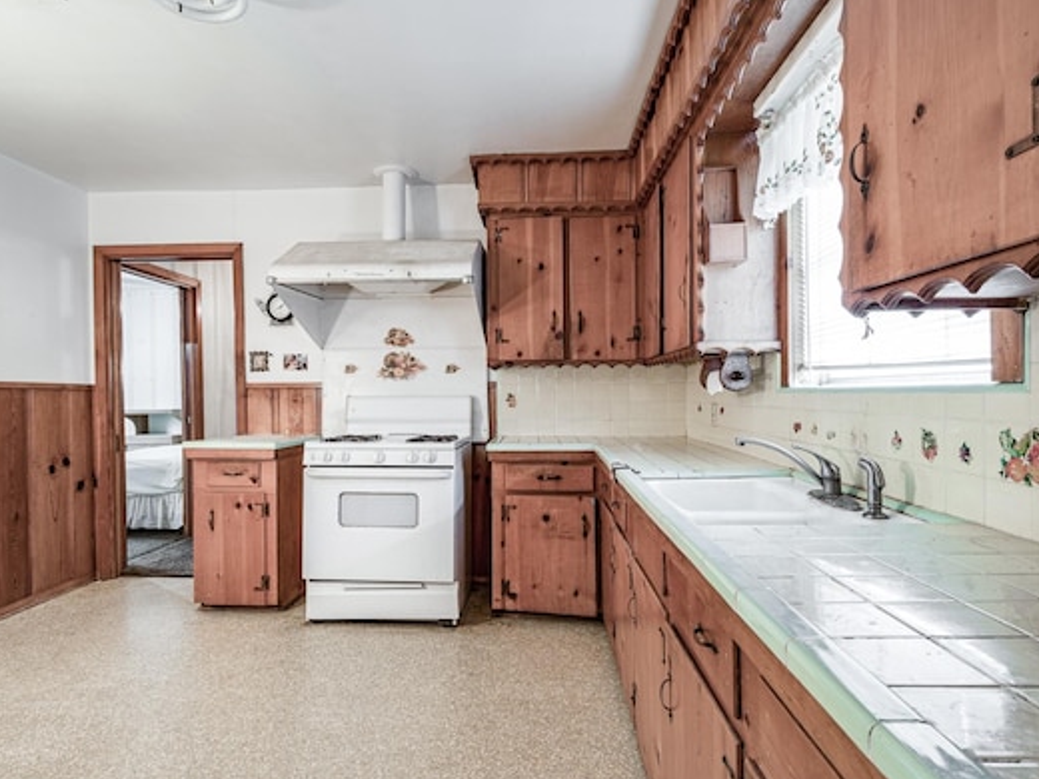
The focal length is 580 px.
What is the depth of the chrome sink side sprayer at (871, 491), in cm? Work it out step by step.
Edges: (869, 458), (875, 519)
Physical size ≈ 13.9 cm
Apparent size = √((875 - 869)² + (519 - 458)²) = 61 px
Depth = focal length · physical size / apparent size = 580 · 13.9 / 61 = 132.2 cm
